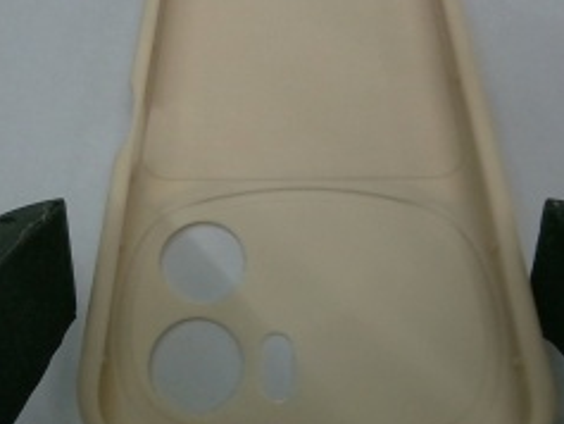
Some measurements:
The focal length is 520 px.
Input: Which is farther out, the surface at [505, 384] or the surface at [258, 67]?
A. the surface at [505, 384]
B. the surface at [258, 67]
Output: B.
Input: How far is the surface at [105, 196] located from the surface at [505, 384]?
A. 5.3 centimeters
B. 8.2 centimeters
Output: B.
Input: How far from the camera would you say the surface at [370, 422] is?
A. 4.3 centimeters
B. 8.7 centimeters
C. 1.1 centimeters
D. 2.1 centimeters
Output: B.
Input: Work out how far the surface at [470, 65] is from the surface at [310, 256].
A. 3.4 centimeters
B. 6.2 centimeters
C. 20.7 centimeters
D. 11.4 centimeters
Output: B.
Input: Is the surface at [470, 65] nearer than 8 centimeters to the camera or not?
A. Yes
B. No
Output: B.
Input: Distance of the surface at [560, 351] from the lens?
A. 2.4 centimeters
B. 8.6 centimeters
C. 4.6 centimeters
D. 16.1 centimeters
Output: B.
